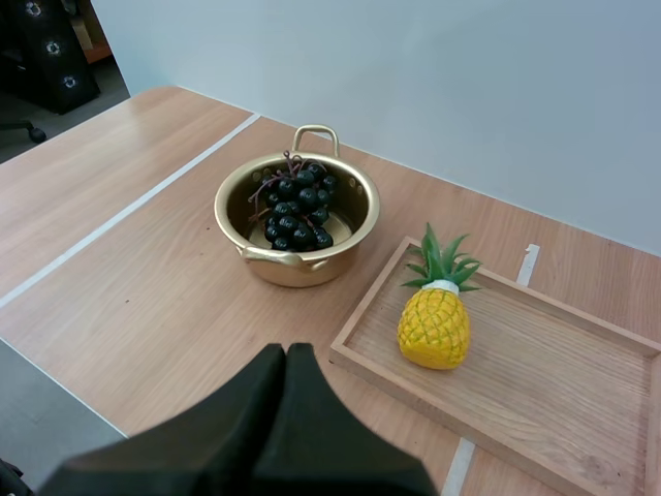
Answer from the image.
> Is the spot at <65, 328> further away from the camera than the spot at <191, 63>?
no
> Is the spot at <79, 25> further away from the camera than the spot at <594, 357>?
yes
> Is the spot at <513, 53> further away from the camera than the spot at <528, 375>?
yes
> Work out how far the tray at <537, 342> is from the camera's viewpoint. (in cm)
approx. 37.0 cm
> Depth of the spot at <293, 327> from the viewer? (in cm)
approx. 38.5 cm
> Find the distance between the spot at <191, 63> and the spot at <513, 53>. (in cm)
approx. 49.4 cm
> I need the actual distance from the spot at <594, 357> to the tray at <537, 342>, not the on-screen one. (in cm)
approx. 5.0 cm
